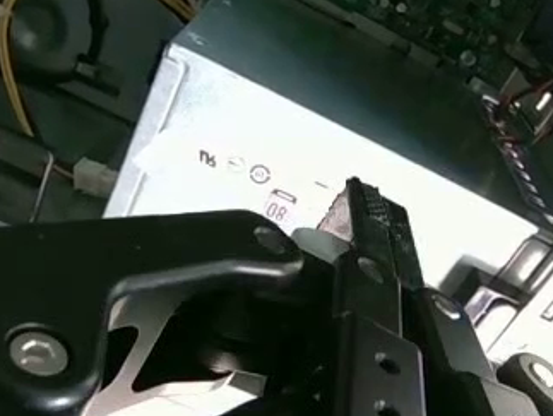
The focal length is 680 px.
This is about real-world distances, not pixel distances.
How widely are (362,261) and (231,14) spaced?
166 mm

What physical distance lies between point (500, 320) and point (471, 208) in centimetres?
4.0

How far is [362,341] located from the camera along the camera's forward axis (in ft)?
0.298

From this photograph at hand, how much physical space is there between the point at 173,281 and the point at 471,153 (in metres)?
0.181

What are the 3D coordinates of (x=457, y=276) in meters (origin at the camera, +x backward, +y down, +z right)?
(-0.229, 0.024, 0.062)

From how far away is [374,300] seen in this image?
10.8 cm

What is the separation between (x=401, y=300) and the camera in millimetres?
120

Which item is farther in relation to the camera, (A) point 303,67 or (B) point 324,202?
(A) point 303,67

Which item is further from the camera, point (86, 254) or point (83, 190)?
point (83, 190)

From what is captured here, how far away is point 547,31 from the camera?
263 millimetres

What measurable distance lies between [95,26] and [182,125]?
0.167 metres

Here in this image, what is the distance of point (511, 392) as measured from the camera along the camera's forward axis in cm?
9.4

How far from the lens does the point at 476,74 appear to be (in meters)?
0.339

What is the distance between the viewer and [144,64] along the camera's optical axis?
36.4 centimetres

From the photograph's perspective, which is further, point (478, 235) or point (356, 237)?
point (478, 235)

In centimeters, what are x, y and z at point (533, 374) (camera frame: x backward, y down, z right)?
(-10.8, 2.7, 4.2)

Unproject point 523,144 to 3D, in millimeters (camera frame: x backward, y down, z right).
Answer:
(-290, -27, 106)

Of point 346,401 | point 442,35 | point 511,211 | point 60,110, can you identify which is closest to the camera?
point 346,401

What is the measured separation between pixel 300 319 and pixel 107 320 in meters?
0.041

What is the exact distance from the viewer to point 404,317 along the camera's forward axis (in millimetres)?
116

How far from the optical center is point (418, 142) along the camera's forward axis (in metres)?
0.231

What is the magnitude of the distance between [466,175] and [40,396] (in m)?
0.183

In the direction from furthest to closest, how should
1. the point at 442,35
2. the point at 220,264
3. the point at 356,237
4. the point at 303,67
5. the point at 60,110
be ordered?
the point at 60,110 > the point at 442,35 > the point at 303,67 > the point at 356,237 > the point at 220,264
